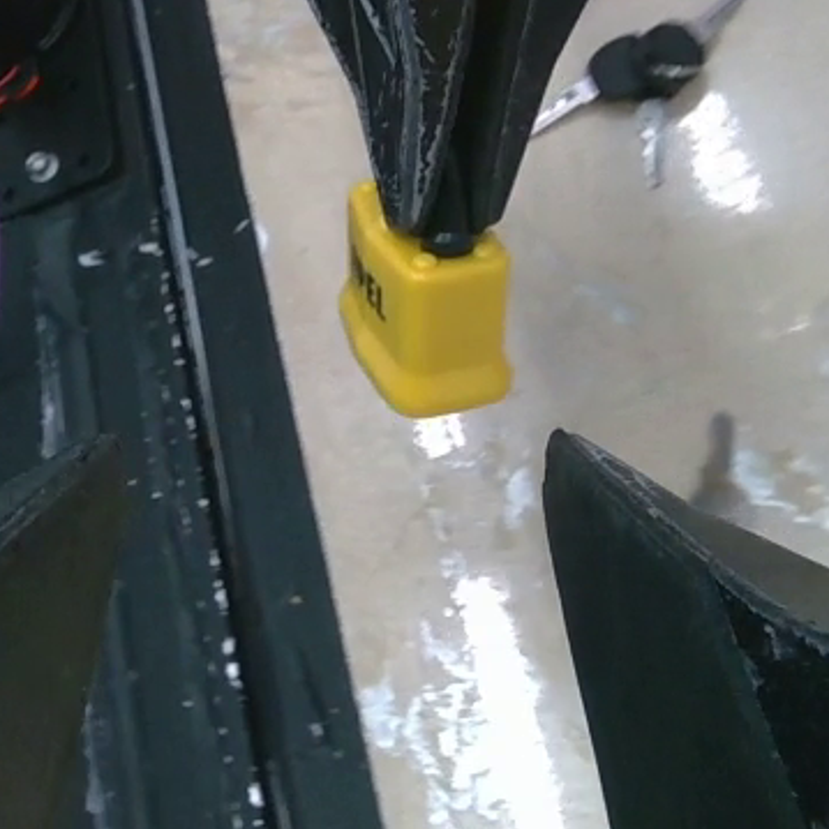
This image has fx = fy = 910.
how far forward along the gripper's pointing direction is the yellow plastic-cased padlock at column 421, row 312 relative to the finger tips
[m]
I'd say 0.035 metres.

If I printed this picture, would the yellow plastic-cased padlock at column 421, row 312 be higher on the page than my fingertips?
Yes.

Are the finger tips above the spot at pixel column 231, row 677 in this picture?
Yes.

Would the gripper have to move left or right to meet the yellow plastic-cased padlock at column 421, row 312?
Hmm, right.

